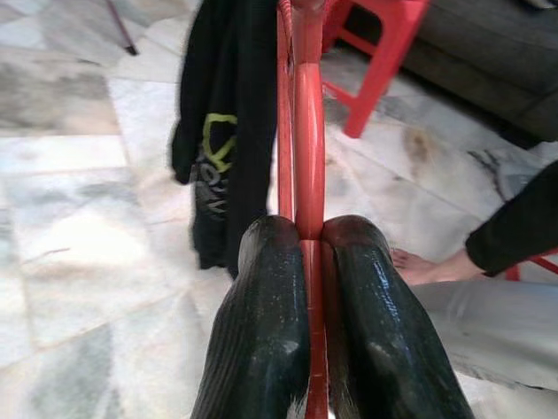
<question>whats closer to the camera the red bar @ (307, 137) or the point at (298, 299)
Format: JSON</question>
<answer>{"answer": "point at (298, 299)"}</answer>
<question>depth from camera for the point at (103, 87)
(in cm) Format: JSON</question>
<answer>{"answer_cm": 106.3}</answer>
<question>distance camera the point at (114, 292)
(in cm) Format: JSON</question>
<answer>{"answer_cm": 80.3}</answer>
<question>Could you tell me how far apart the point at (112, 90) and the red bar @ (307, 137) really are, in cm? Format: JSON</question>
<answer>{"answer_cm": 113.7}</answer>
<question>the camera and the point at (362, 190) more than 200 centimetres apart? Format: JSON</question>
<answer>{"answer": false}</answer>
